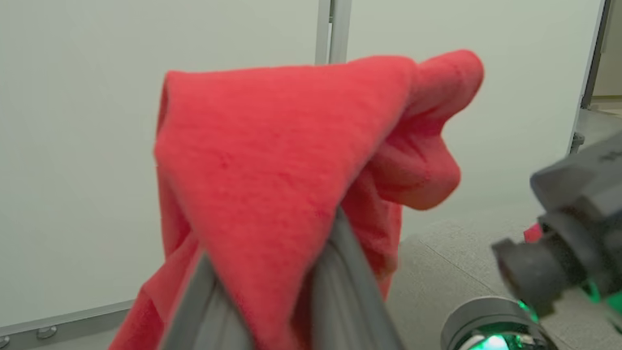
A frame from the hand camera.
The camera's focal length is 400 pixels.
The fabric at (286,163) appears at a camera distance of 8.0 cm.
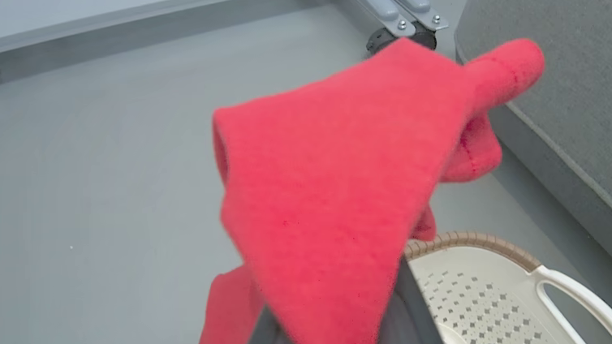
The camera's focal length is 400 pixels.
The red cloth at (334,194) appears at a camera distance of 7.8 cm.
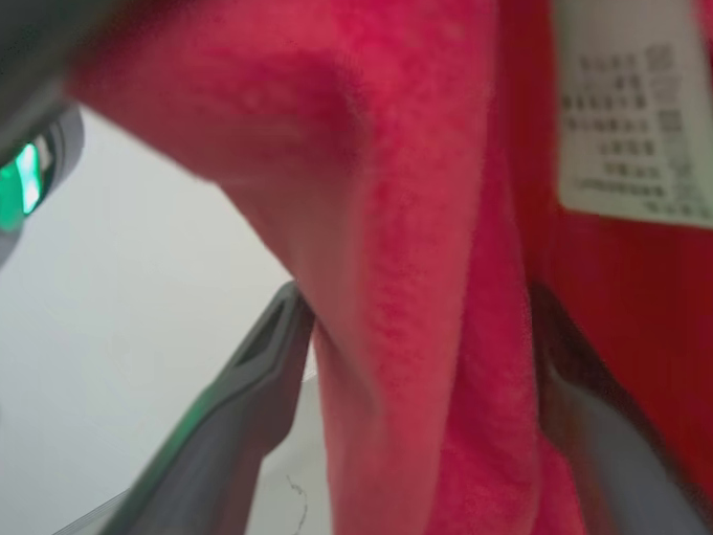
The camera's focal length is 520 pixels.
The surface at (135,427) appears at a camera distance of 67.6 cm.
